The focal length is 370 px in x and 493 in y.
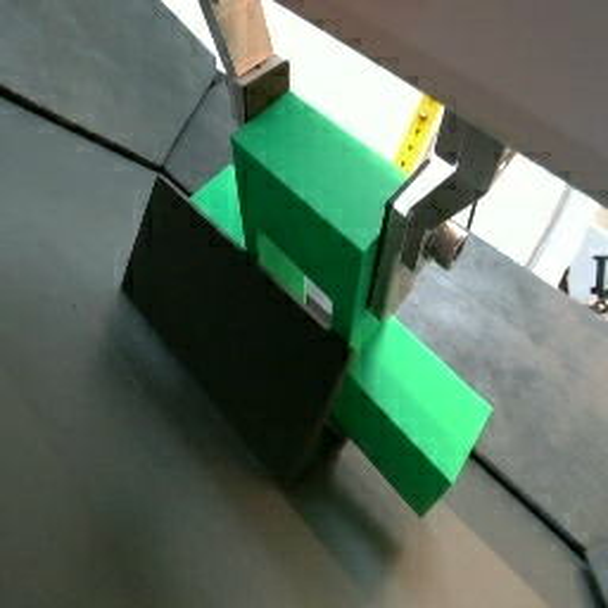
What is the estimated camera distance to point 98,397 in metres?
0.12

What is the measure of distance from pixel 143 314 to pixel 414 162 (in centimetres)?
46.0

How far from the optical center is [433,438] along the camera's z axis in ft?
0.62

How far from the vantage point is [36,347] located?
12.5 cm

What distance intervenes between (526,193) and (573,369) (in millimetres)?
208

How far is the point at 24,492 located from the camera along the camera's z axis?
0.09 m

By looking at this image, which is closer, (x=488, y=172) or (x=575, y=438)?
(x=488, y=172)

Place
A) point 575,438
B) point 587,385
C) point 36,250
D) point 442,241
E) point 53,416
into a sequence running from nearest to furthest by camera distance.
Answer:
point 53,416 < point 442,241 < point 36,250 < point 575,438 < point 587,385

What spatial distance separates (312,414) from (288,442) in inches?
0.53

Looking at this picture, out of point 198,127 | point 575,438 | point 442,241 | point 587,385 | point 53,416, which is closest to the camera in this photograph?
point 53,416

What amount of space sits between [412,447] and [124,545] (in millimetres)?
144

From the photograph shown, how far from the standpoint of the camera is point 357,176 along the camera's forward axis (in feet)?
0.55

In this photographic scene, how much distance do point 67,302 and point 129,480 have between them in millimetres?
79

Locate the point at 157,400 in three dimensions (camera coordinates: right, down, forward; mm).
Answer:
(-53, 27, 141)

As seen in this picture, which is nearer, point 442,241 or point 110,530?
point 110,530

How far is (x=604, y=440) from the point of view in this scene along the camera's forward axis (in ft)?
1.06

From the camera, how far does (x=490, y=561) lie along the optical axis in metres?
0.19

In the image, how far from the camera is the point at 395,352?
212mm

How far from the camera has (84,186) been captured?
0.935ft

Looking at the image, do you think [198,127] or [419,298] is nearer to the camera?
[419,298]

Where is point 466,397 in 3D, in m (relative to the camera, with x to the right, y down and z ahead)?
(0.091, 0.037, 0.198)

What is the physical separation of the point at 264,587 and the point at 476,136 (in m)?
0.12

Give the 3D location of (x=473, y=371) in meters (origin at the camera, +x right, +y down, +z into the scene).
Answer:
(0.171, 0.047, 0.357)
